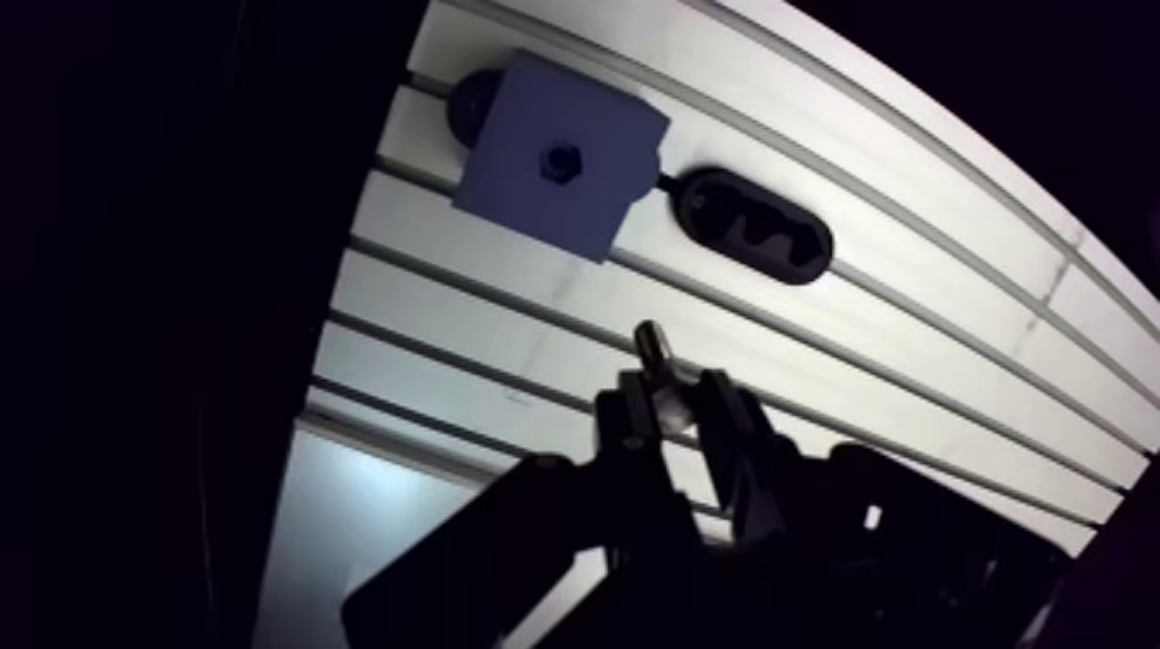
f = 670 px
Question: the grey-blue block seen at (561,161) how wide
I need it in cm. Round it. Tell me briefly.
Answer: Roughly 8 cm.

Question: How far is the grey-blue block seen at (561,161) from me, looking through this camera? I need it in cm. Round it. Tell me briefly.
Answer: About 29 cm from the camera.

